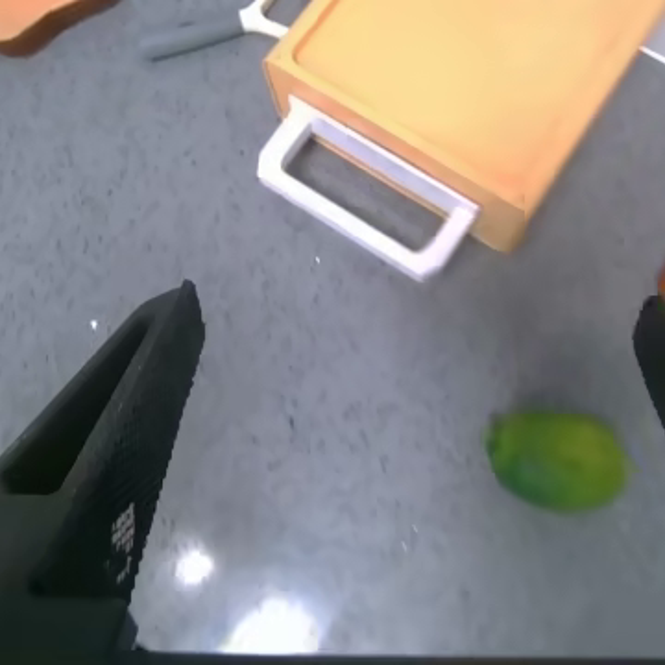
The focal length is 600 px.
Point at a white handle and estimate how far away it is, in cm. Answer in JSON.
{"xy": [305, 122], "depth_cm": 41.0}
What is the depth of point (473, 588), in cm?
38.6
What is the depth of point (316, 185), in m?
0.447
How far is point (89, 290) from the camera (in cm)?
43.6
